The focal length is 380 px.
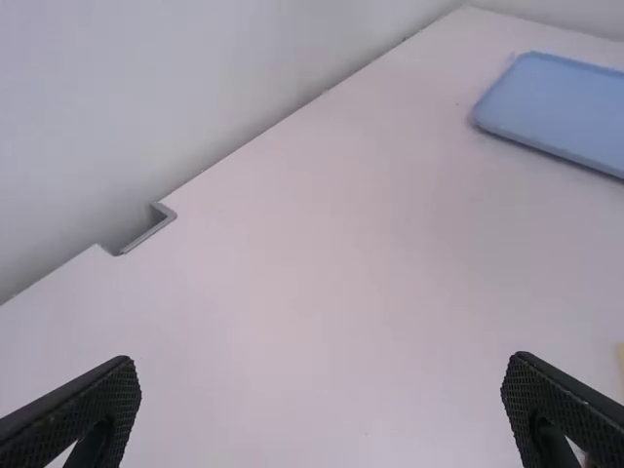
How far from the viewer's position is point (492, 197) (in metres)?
0.39

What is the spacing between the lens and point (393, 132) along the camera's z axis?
46.1cm

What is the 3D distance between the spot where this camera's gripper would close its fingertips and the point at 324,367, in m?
0.18

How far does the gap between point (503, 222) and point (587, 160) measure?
0.15 m

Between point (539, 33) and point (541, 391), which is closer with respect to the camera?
point (541, 391)

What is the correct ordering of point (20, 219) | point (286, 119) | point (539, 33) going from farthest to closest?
1. point (539, 33)
2. point (286, 119)
3. point (20, 219)

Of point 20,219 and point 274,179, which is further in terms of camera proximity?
point 274,179

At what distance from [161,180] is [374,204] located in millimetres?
216

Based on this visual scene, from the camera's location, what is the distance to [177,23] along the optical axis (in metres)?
0.33

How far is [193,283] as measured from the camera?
0.31 meters

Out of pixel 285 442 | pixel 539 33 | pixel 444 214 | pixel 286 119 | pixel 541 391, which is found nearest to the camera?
pixel 541 391

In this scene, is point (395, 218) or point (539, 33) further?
point (539, 33)

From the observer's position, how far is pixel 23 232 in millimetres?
298

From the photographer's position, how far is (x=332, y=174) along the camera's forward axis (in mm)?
403

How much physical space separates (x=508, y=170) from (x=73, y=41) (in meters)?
0.42

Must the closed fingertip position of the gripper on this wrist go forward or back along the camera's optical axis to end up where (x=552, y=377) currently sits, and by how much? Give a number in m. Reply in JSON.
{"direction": "back", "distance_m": 0.018}

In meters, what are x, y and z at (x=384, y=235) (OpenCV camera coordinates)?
(0.058, -0.002, 0.346)

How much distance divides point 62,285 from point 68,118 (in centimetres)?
13.1

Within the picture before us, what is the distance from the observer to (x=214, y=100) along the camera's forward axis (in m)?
0.40

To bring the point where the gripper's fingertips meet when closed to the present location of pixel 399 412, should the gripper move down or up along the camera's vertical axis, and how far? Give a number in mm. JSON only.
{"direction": "down", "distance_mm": 78}

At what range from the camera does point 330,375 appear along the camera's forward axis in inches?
10.17

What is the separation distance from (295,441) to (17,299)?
24.1cm

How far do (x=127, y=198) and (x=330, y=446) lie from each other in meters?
0.28

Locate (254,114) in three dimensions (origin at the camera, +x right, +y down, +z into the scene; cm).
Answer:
(-7.8, -14.7, 45.5)

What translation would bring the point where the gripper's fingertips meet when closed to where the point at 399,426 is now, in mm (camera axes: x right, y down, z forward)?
(49, 84, 143)

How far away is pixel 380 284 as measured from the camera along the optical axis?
31.0cm

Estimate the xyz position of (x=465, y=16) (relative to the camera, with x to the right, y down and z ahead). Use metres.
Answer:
(0.286, -0.437, 0.742)
